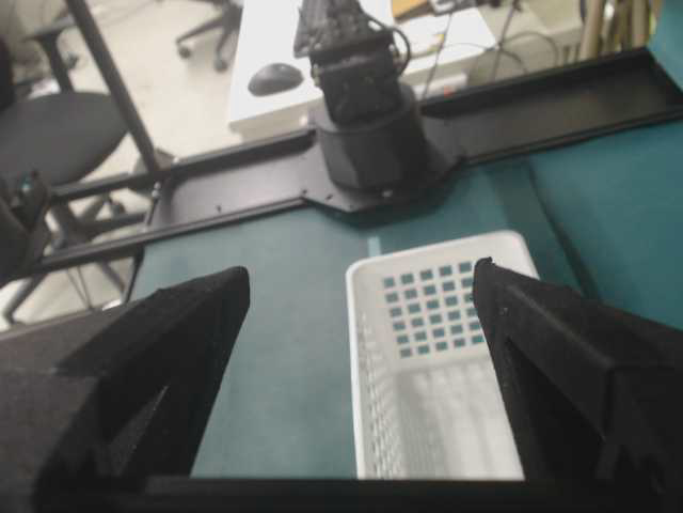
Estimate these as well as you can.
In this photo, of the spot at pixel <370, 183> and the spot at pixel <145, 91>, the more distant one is the spot at pixel <145, 91>.
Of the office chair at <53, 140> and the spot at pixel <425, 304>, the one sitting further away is the office chair at <53, 140>.
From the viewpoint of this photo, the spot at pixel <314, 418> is 23.7 inches away.
